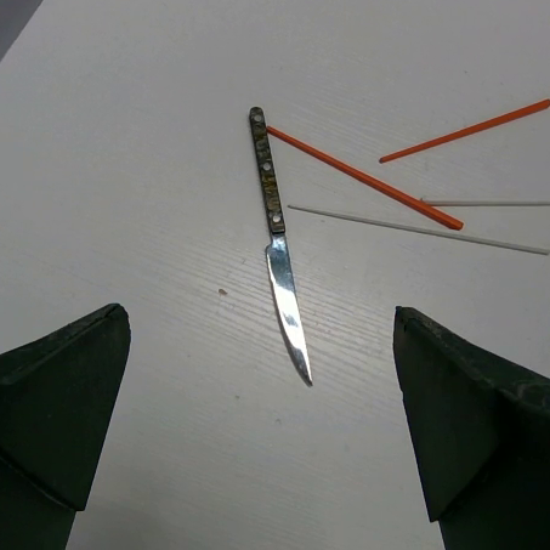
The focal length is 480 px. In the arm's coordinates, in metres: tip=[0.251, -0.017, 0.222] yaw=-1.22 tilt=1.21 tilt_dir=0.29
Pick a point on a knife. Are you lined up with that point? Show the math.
Knife: at (278, 259)
Spot straight below the gripper: (224, 375)
Error right in the picture ≈ 0.040 m
Error up in the picture ≈ 0.091 m
Picture right, in the arm's axes = (cos(yaw), sin(yaw)) = (cos(-1.22), sin(-1.22)) = (0.344, -0.939)
Picture up, in the arm's axes = (-sin(yaw), cos(yaw)) = (0.939, 0.344)
Move = error right * picture right + error up * picture up = 0.040 * (0.344, -0.939) + 0.091 * (0.939, 0.344) = (0.099, -0.006) m
New position = tip + move = (0.251, -0.017) + (0.099, -0.006) = (0.350, -0.023) m
Distance to move = sqrt(0.099^2 + (-0.006)^2) = 0.099 m
Lined up (within 0.02 m)? 0.099 >= 0.02, so no
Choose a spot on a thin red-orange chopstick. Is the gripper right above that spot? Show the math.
Thin red-orange chopstick: at (364, 179)
Spot straight below the gripper: (224, 375)
Error right in the picture ≈ 0.112 m
Error up in the picture ≈ 0.164 m
Picture right, in the arm's axes = (cos(yaw), sin(yaw)) = (cos(-1.22), sin(-1.22)) = (0.344, -0.939)
Picture up, in the arm's axes = (-sin(yaw), cos(yaw)) = (0.939, 0.344)
Move = error right * picture right + error up * picture up = 0.112 * (0.344, -0.939) + 0.164 * (0.939, 0.344) = (0.193, -0.049) m
New position = tip + move = (0.251, -0.017) + (0.193, -0.049) = (0.444, -0.066) m
Distance to move = sqrt(0.193^2 + (-0.049)^2) = 0.199 m
Lined up (within 0.02 m)? 0.199 >= 0.02, so no
